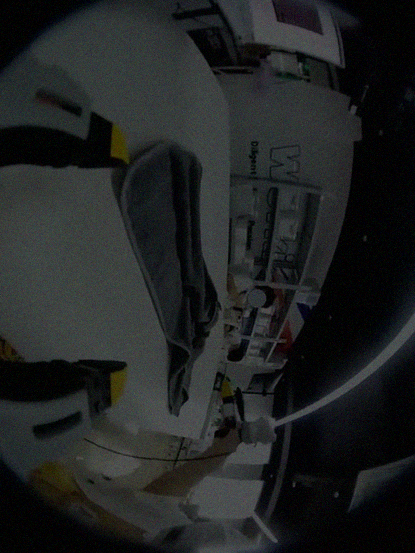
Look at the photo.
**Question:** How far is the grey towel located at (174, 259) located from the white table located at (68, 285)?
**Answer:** 0.2 m

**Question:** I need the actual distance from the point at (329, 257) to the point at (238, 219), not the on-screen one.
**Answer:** 1.9 m

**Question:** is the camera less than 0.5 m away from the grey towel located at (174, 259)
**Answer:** yes

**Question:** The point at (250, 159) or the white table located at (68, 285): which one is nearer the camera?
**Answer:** the white table located at (68, 285)

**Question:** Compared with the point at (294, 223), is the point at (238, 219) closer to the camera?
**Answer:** no

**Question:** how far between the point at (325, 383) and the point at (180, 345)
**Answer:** 4.2 m

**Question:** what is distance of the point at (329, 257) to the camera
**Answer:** 2.9 m

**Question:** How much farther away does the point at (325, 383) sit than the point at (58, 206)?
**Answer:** 2.7 m

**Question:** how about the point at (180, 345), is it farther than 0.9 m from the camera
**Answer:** no

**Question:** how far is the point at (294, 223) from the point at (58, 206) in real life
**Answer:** 2.3 m

